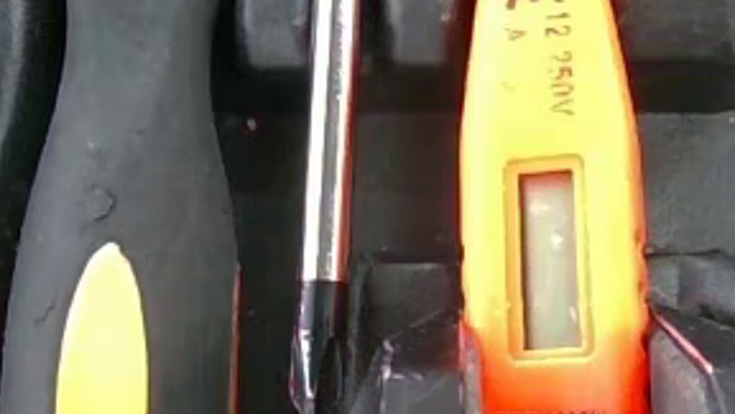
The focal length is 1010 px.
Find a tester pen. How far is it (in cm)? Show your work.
Position in the image: (552, 213)
Edges: (462, 232), (640, 223)
Apparent size = √((640 - 462)² + (232 - 223)²) = 178 px
Real size ≈ 1.7 cm
Depth = focal length · real size / apparent size = 1010 · 1.7 / 178 = 9.6 cm
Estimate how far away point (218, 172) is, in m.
0.103
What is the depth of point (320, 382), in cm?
10.1
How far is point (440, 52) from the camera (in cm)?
10.4
